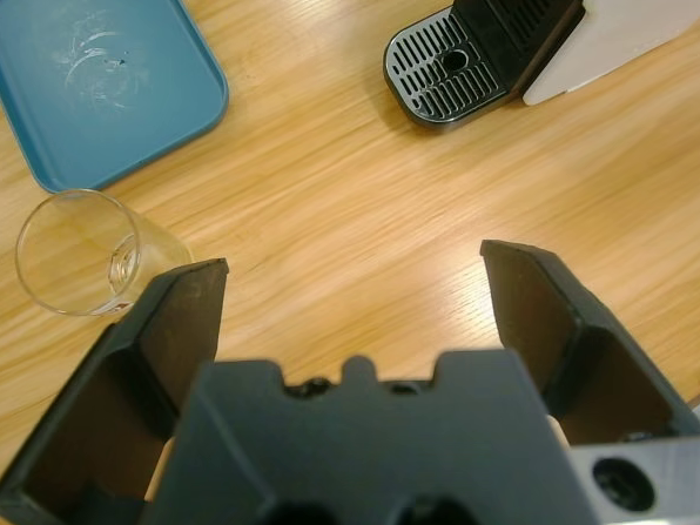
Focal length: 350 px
[request] How far off is point (221, 78) from whoever took this picture (mm)? A rough figure will do.
[reply] It's roughly 288 mm from the lens.
[request] What depth would a depth sensor at the camera report for point (392, 61) (mm)? A rough figure will do.
[reply] Point (392, 61) sits about 277 mm away.
[request] Is point (304, 49) more distant from the camera than 100 mm?
[reply] Yes
[request] Depth to point (598, 278), please. Report lengths in mm. A rough figure will do.
[reply] Close to 278 mm.
[request] Looking at this photo, what's the depth of point (490, 120) (mm)? A rough figure will do.
[reply] It's 298 mm away.
